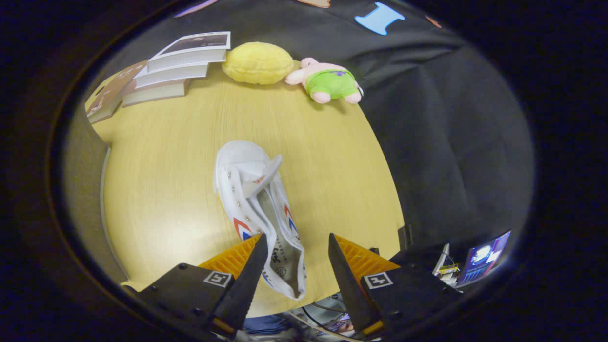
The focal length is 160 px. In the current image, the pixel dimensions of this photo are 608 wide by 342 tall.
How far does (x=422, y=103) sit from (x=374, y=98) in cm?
32.7

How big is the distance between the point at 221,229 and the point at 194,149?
149 mm

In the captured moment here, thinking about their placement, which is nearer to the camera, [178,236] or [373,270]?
[373,270]

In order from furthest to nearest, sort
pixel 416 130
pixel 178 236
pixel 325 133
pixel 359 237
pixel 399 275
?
1. pixel 416 130
2. pixel 325 133
3. pixel 359 237
4. pixel 178 236
5. pixel 399 275

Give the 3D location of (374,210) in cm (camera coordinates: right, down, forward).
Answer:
(16.2, 10.2, 33.5)

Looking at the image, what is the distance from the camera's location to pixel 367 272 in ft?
0.237

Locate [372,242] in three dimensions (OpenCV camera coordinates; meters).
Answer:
(0.152, 0.180, 0.300)

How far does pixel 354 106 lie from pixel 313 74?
0.216 meters

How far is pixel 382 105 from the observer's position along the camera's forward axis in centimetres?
85.0

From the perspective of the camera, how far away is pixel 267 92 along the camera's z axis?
329 mm

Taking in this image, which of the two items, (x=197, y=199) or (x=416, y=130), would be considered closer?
(x=197, y=199)

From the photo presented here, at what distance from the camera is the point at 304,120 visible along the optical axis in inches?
13.57

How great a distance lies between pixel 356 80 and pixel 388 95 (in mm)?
262

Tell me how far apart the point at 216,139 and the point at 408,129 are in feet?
2.950

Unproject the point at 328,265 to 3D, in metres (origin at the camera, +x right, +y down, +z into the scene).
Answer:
(0.044, 0.192, 0.234)

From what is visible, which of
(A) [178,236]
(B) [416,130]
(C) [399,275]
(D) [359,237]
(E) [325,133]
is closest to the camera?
(C) [399,275]

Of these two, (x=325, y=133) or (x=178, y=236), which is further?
(x=325, y=133)

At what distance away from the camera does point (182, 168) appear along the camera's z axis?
0.629 feet

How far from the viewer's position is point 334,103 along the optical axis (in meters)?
0.436

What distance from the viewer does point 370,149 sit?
1.353ft

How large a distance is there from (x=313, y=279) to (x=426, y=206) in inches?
30.43

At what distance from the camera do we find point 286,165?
282 mm

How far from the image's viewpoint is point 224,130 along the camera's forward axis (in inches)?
9.86
